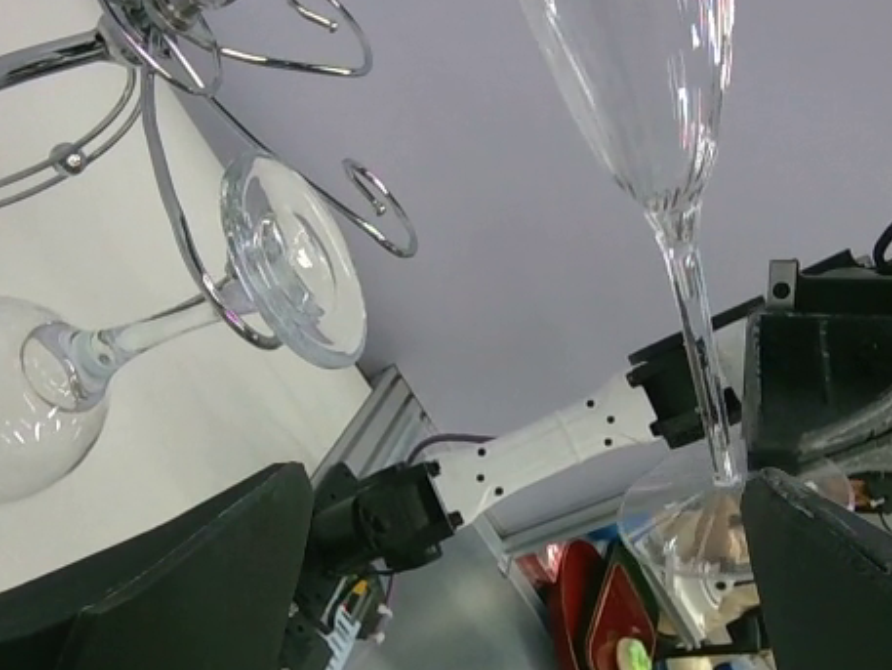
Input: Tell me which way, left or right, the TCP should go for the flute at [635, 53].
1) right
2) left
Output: 1) right
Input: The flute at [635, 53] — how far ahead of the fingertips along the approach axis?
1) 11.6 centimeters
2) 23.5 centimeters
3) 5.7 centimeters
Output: 3) 5.7 centimeters
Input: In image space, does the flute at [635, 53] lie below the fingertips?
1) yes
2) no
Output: 2) no
